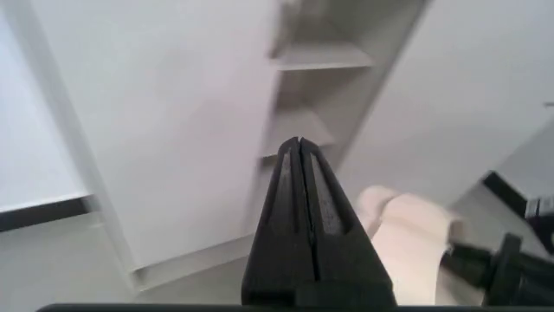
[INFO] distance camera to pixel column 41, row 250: 588 mm.
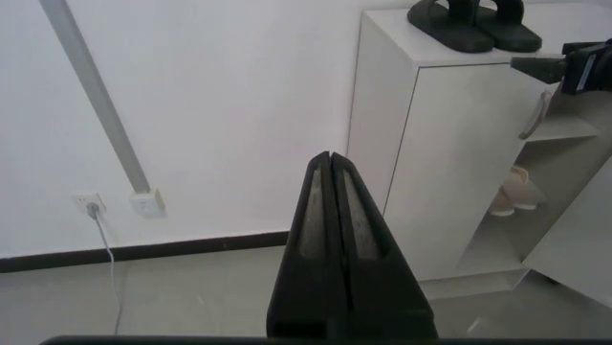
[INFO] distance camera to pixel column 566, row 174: 668 mm.
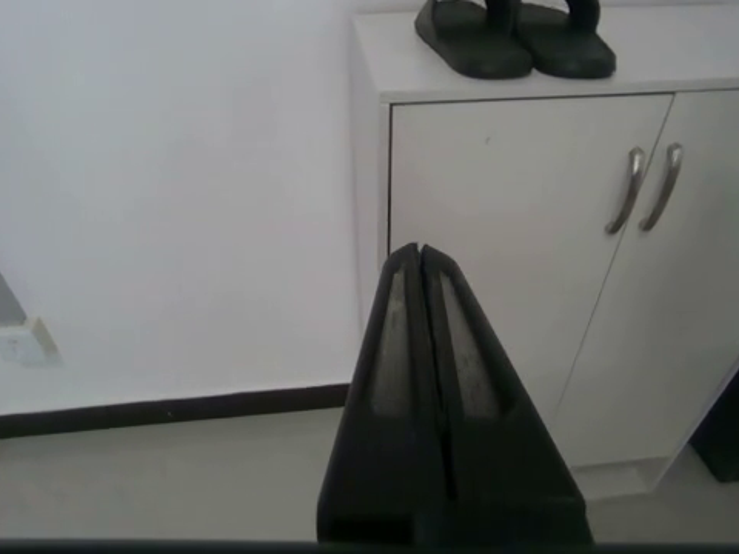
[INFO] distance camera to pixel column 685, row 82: 373 mm.
